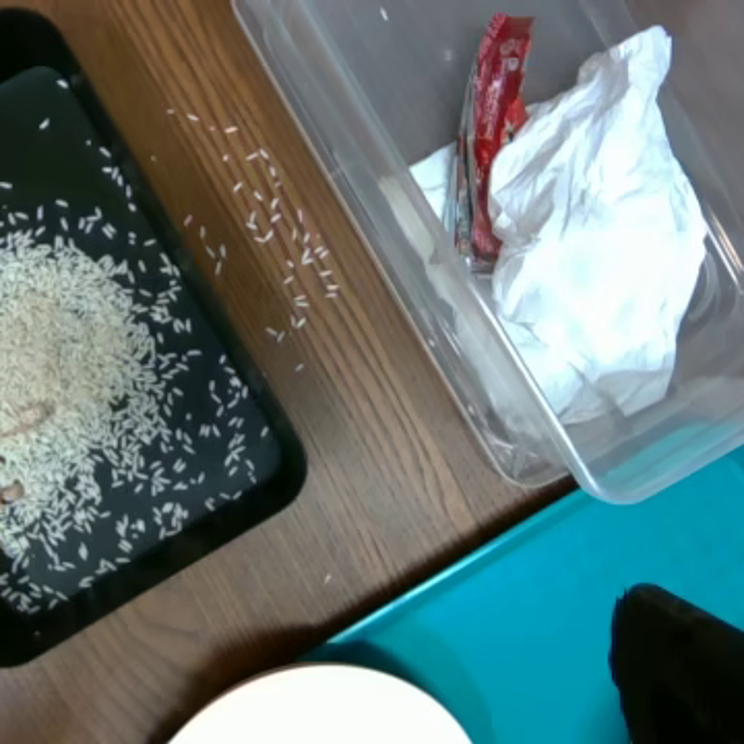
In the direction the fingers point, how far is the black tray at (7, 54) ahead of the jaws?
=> Along the tool axis, the black tray sits beyond the tool tip by 29.5 centimetres.
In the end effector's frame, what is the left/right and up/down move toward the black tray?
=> Before approaching the black tray, the arm must first move 14.3 centimetres left and 6.9 centimetres up.
